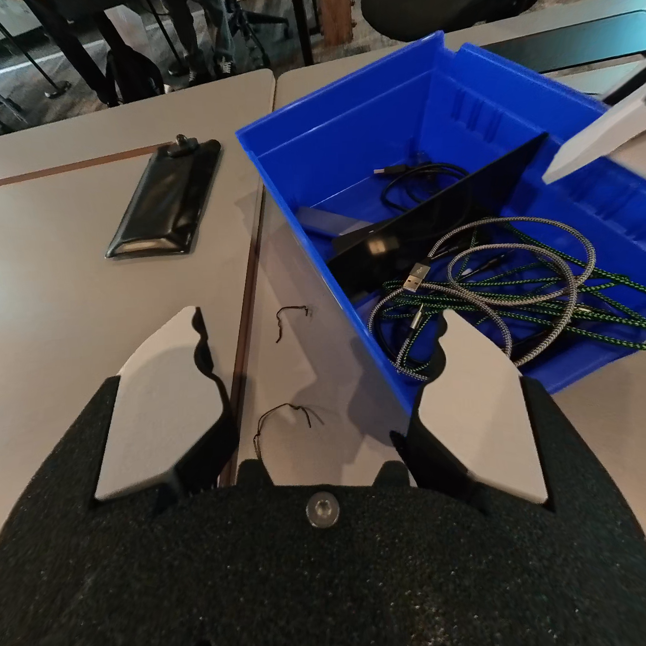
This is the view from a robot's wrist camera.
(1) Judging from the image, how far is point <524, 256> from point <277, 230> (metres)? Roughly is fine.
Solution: 0.25 metres.
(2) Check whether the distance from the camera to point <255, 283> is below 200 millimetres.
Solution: No.
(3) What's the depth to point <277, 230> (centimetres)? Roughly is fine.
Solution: 32 centimetres.
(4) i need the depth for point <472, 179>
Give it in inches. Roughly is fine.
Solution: 8 inches.
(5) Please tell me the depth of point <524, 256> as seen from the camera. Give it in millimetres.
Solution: 239 millimetres.
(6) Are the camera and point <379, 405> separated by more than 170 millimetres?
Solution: Yes.
